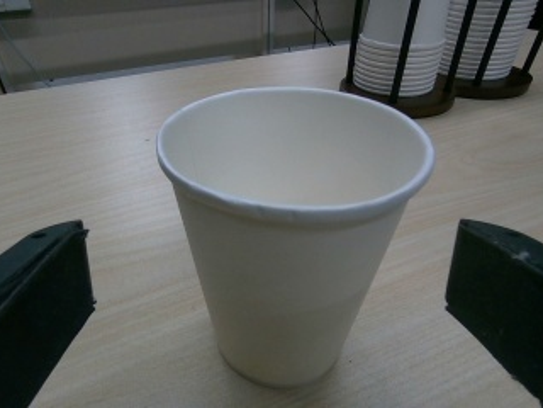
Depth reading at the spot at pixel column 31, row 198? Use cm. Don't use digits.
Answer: Twenty-three centimetres.
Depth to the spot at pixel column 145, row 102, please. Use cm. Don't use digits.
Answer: Thirty-seven centimetres.
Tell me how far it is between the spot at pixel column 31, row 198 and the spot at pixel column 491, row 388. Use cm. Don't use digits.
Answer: Twenty-six centimetres.
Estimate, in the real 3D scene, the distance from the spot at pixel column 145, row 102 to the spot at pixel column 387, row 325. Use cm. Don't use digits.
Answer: Thirty-two centimetres.
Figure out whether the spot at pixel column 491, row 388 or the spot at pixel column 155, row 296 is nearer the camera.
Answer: The spot at pixel column 491, row 388.
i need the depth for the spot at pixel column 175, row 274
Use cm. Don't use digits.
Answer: Eighteen centimetres.
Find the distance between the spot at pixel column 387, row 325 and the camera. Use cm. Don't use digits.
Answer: Sixteen centimetres.
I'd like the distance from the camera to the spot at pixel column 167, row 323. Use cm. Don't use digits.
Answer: Fifteen centimetres.
